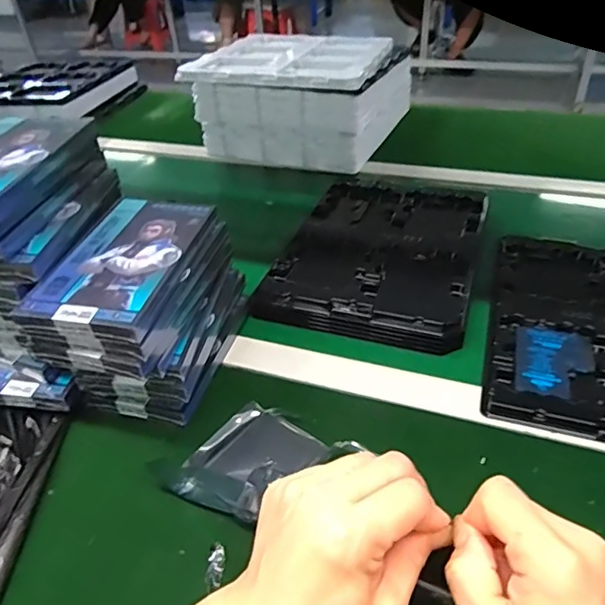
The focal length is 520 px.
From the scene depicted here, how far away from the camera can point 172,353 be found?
1.367ft

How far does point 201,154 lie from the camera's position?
917mm

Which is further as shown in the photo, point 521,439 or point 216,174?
point 216,174

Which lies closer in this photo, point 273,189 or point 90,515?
point 90,515

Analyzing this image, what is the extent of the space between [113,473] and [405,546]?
256 mm

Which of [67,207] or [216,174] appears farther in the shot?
[216,174]

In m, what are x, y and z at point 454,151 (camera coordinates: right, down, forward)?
(0.304, -0.301, 1.039)

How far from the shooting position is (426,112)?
3.347 feet

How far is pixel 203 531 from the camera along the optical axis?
374 millimetres

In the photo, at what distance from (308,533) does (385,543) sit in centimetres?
3.5

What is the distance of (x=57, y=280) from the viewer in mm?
393

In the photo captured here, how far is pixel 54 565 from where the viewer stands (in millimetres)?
359

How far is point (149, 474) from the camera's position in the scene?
0.410 meters

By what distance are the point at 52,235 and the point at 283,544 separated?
1.023 ft

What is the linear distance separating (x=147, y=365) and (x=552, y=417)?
32.1 centimetres

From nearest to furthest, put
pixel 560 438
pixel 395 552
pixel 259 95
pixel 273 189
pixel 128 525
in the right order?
pixel 395 552
pixel 128 525
pixel 560 438
pixel 259 95
pixel 273 189

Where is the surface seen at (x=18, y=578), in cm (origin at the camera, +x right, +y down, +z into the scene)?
(-19.2, 18.7, 35.2)

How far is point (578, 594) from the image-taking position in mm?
210

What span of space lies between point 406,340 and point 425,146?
0.651 m

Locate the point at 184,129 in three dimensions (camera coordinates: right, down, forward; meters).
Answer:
(-0.248, -0.363, 1.094)

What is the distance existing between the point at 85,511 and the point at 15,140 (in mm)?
306

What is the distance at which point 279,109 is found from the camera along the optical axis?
0.821 metres

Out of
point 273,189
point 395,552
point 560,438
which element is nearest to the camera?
point 395,552
